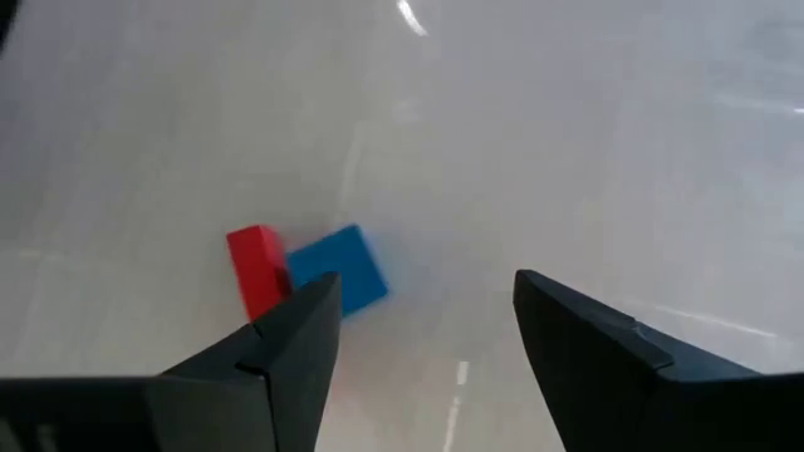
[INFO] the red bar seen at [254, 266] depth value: 14.8 cm
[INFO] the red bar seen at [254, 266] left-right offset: 6.3 cm to the left
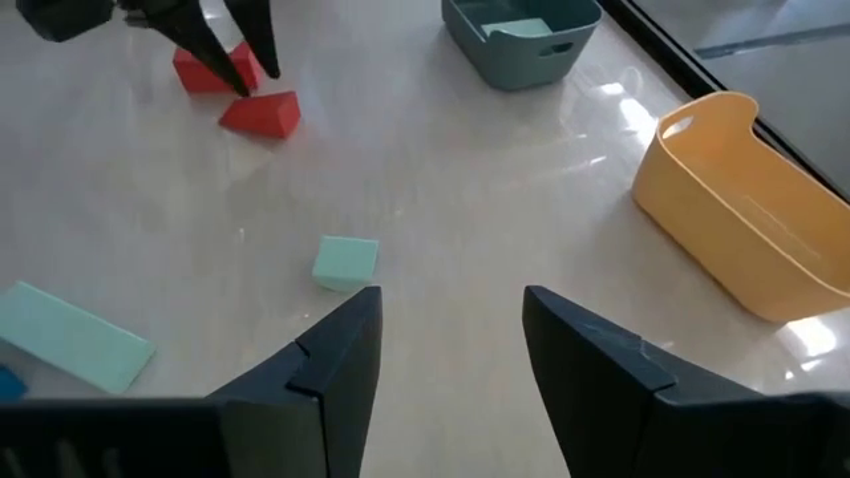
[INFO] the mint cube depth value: 26.6 cm
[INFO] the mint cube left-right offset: 5.7 cm to the left
